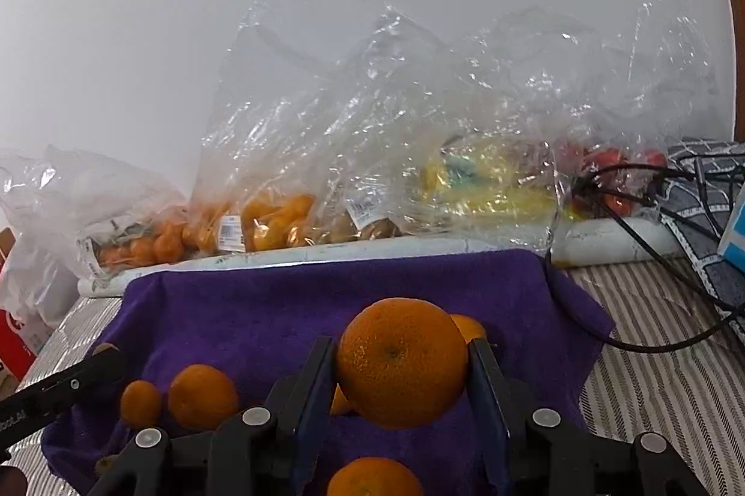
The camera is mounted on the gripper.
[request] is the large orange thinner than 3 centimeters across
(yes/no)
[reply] no
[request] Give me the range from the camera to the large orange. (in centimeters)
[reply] 10.1 centimeters
